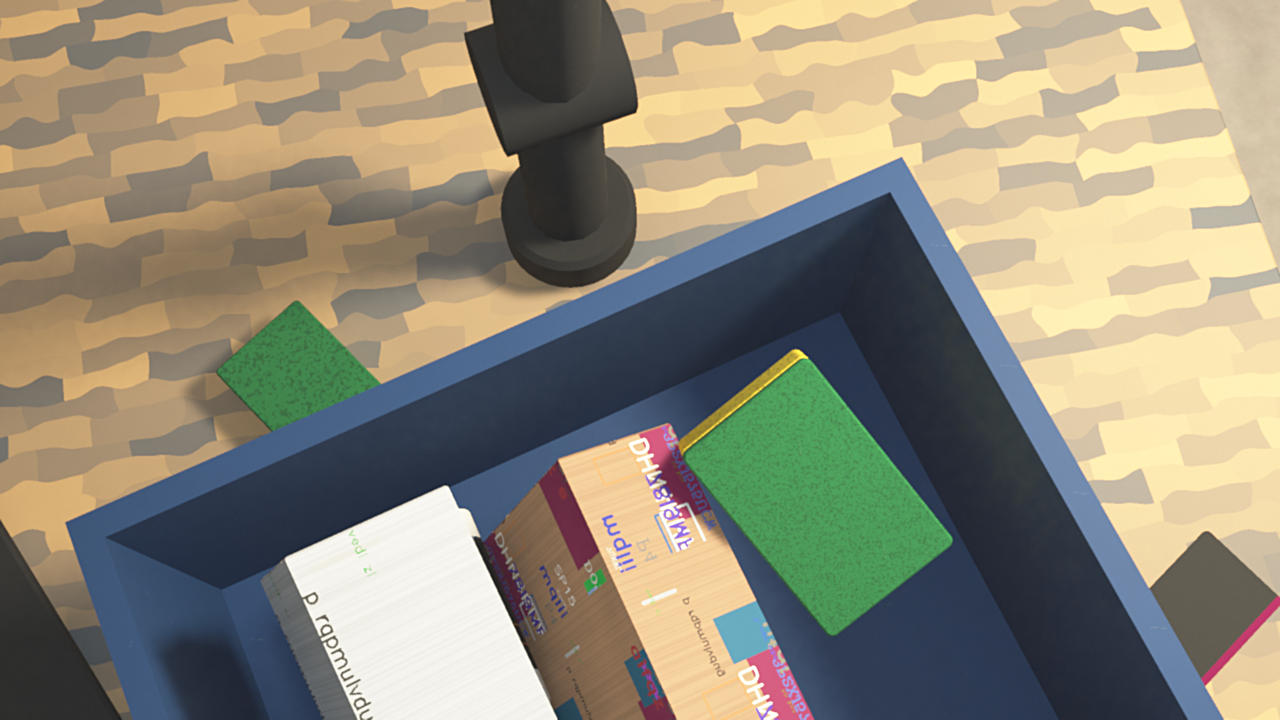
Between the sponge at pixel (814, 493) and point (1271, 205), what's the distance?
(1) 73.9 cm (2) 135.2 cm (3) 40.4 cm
(2)
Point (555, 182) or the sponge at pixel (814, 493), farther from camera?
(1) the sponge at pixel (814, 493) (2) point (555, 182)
(2)
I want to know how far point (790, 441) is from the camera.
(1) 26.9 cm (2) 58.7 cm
(2)
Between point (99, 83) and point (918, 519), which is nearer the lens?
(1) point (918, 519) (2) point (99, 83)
(1)
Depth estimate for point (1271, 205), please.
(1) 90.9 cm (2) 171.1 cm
(2)
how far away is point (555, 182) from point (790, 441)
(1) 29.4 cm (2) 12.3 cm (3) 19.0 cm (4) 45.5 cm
(3)
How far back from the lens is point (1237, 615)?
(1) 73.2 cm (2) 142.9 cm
(1)
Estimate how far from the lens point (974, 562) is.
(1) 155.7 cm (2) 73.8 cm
(2)
